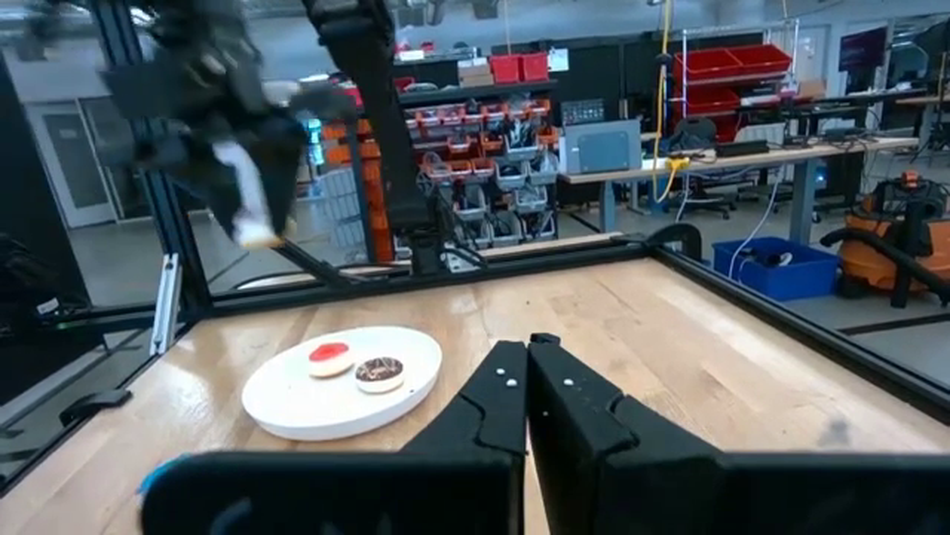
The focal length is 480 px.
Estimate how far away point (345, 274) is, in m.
0.761
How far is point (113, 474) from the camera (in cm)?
39.2
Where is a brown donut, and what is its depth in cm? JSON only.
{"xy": [379, 373], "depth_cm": 47.1}
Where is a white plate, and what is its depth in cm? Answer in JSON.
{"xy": [299, 401], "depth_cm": 46.2}
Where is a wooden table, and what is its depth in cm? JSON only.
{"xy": [698, 349], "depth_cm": 48.1}
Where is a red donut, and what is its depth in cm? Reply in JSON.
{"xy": [328, 354], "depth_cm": 51.0}
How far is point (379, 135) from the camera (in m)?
0.642
